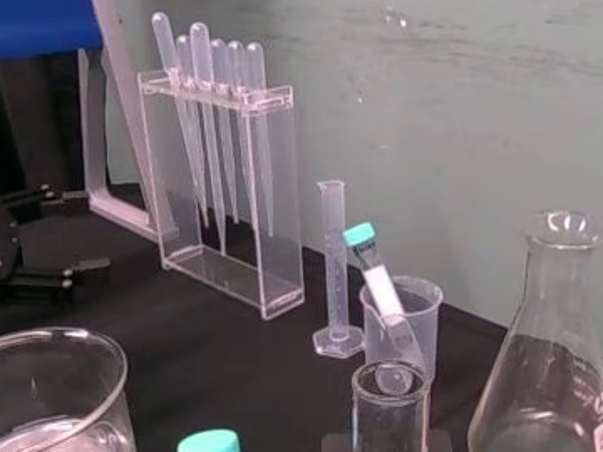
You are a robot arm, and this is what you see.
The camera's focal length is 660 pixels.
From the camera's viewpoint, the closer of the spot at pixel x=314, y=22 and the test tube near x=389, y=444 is the test tube near x=389, y=444.
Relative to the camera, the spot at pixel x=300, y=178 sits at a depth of 1102mm.
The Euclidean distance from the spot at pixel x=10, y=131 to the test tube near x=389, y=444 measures 971mm.
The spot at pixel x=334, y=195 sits 471mm from the camera.
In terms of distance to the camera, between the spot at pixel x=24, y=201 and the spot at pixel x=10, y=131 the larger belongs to the spot at pixel x=10, y=131.
